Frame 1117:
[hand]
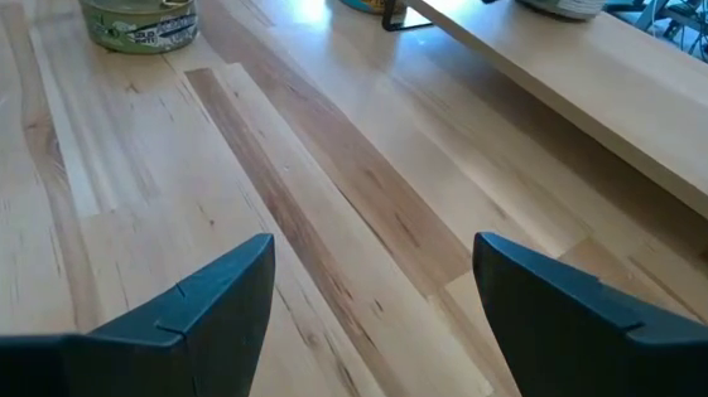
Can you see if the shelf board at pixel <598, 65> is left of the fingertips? No.
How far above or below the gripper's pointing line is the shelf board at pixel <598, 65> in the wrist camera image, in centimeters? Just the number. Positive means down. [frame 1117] -2.7
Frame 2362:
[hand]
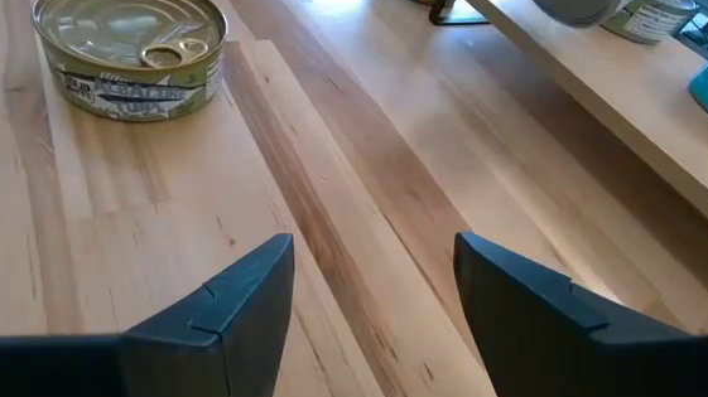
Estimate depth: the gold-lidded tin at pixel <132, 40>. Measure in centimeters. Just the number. 19.5
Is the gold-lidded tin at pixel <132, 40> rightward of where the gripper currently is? No.
